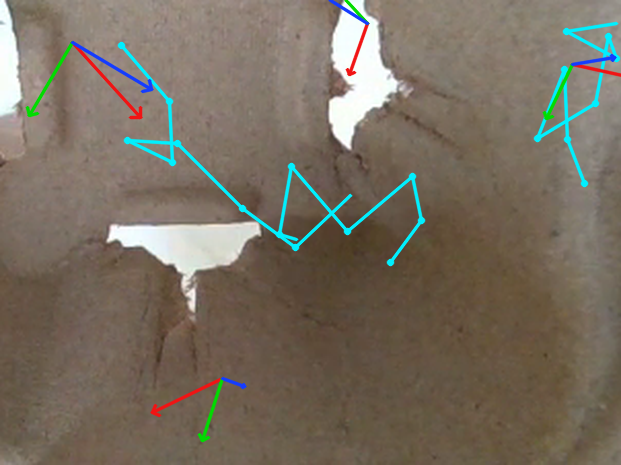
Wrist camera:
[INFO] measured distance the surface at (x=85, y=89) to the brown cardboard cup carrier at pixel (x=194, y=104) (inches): 0.6
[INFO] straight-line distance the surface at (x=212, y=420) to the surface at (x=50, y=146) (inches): 1.7
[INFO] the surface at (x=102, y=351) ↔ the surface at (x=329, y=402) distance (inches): 1.1
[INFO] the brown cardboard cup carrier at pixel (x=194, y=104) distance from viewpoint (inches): 4.3
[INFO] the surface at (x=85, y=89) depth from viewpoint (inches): 4.2
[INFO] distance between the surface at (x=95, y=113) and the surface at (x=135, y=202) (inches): 0.5
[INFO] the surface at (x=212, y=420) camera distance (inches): 3.7
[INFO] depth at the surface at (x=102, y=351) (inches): 4.0
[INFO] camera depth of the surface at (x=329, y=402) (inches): 3.9
